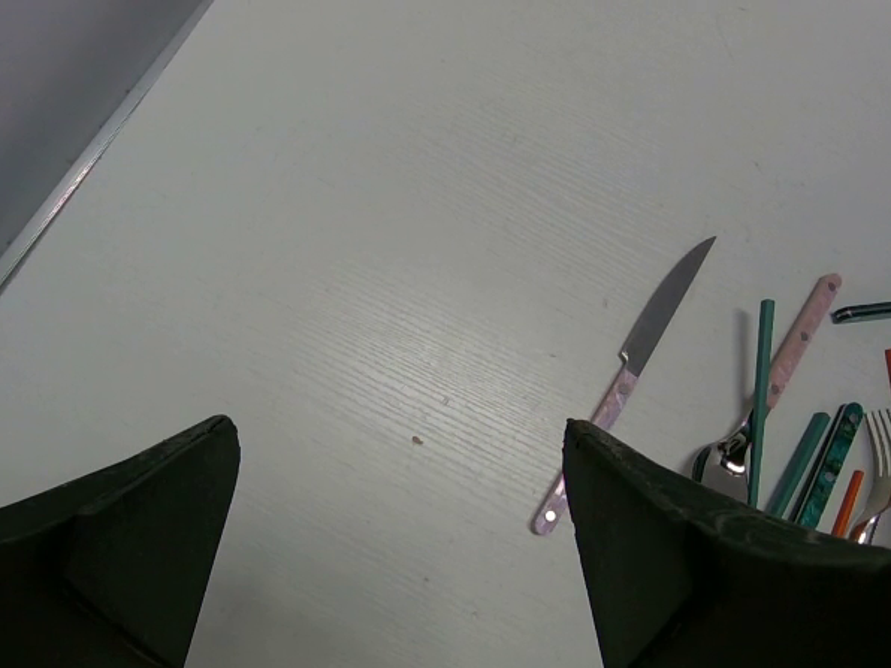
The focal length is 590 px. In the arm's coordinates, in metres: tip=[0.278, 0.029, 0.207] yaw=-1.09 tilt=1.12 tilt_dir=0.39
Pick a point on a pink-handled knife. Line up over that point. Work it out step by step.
Pink-handled knife: at (651, 325)
Where the gripper would land: (352, 468)
Offset right in the image ≈ 0.191 m
Offset up in the image ≈ 0.094 m
Image right, in the arm's axes = (cos(yaw), sin(yaw)) = (cos(-1.09), sin(-1.09)) = (0.462, -0.887)
Image up, in the arm's axes = (-sin(yaw), cos(yaw)) = (0.887, 0.462)
Move = offset right × image right + offset up × image up = 0.191 × (0.462, -0.887) + 0.094 × (0.887, 0.462) = (0.172, -0.126) m
New position = tip + move = (0.278, 0.029) + (0.172, -0.126) = (0.450, -0.097) m
Distance to move = √(0.172² + (-0.126)²) = 0.213 m
Lined up to begin with (within 0.02 m)? 0.213 ≥ 0.02, so no
